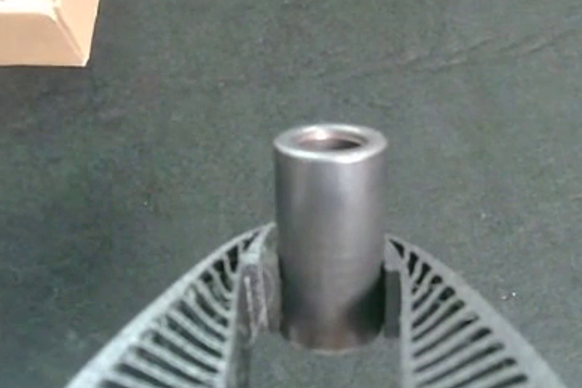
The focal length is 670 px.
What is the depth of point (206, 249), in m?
0.270
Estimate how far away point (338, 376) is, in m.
0.252
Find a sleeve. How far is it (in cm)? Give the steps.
Pixel: (332, 227)
Edge pixels: (278, 237), (382, 237)
Size in pixels = 382 - 278 = 104 px
Real size ≈ 1.9 cm
Depth = focal length * real size / size in pixels = 670 * 1.9 / 104 = 12.2 cm
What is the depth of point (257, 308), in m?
0.115
